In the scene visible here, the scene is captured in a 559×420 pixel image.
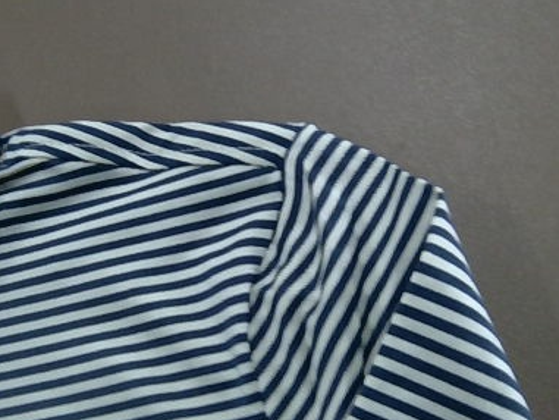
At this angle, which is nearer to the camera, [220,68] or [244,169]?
[244,169]

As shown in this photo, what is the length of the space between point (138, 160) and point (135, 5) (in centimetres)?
6.8

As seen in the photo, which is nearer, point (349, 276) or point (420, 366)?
point (420, 366)

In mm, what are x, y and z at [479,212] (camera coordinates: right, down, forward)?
(62, 1, 219)

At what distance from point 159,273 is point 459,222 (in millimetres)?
100

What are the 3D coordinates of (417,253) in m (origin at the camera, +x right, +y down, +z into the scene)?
(0.040, 0.013, 0.204)

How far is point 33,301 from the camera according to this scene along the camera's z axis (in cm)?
23.3

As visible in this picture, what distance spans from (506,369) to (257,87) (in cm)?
12.7

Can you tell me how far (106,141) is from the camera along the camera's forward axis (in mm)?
243

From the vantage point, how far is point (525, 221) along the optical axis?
0.708 ft

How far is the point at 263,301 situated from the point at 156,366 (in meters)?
0.04

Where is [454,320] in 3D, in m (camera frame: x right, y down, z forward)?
(0.048, 0.031, 0.190)

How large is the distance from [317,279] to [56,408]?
0.323 feet

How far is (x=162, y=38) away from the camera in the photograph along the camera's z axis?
10.31 inches

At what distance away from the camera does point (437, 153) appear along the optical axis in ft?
0.75

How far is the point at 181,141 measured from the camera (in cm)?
24.1

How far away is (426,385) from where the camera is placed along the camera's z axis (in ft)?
0.61

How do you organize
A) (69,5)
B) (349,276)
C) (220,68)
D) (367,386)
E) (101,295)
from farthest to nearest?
(69,5) > (220,68) > (101,295) > (349,276) > (367,386)

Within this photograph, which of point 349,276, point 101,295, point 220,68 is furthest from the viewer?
point 220,68

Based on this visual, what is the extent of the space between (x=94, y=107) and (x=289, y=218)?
0.302ft

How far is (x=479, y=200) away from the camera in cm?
22.1

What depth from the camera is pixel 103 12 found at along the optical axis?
0.888 feet

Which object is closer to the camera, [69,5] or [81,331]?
[81,331]
